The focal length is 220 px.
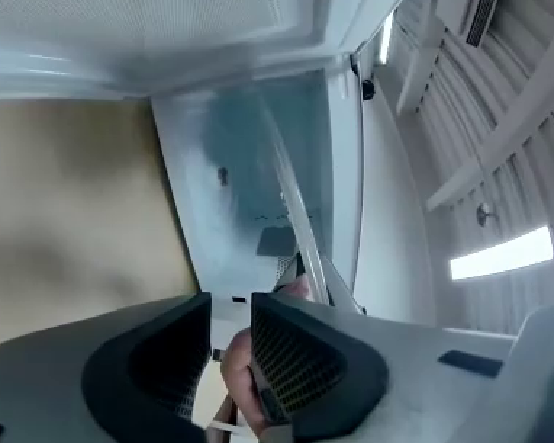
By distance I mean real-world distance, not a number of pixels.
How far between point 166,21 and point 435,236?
354.5 centimetres

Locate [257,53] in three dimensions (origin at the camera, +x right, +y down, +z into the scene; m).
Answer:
(-0.011, -0.136, 0.147)

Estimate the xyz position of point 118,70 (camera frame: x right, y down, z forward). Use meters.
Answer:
(-0.115, -0.112, 0.112)

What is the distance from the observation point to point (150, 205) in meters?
0.254

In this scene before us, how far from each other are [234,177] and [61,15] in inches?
16.02

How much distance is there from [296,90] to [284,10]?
36.3cm

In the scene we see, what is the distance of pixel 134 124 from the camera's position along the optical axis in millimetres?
212

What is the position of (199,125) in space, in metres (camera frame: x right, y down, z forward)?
(-0.116, -0.146, 0.299)

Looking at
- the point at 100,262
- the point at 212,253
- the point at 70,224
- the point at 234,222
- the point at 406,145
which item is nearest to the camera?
the point at 70,224

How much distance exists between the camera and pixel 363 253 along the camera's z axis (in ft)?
9.611

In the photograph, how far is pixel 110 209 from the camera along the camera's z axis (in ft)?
0.624

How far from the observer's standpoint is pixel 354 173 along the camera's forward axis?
23.7 centimetres

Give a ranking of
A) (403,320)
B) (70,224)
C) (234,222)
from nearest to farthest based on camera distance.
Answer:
(70,224) < (234,222) < (403,320)

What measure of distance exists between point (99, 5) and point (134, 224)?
0.227 m

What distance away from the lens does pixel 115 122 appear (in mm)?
183

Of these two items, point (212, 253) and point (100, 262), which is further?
point (212, 253)

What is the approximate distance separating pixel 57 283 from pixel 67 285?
0.034 feet

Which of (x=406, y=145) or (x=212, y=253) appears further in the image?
(x=406, y=145)

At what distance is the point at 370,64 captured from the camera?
133.64 inches

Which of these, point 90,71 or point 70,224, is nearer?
point 90,71

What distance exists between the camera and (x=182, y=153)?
252 mm

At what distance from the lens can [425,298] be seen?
2.650m

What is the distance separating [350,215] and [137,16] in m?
0.266
